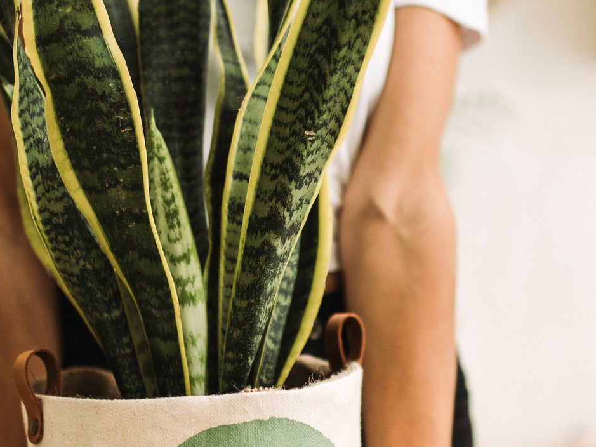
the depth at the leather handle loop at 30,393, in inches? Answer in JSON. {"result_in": 33.2}
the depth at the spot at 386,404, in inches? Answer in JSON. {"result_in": 39.9}
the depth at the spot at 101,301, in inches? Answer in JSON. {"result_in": 33.9}
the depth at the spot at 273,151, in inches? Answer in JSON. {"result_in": 32.7}
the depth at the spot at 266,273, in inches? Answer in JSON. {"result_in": 32.8}
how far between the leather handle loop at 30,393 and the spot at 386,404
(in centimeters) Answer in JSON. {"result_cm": 29.5}
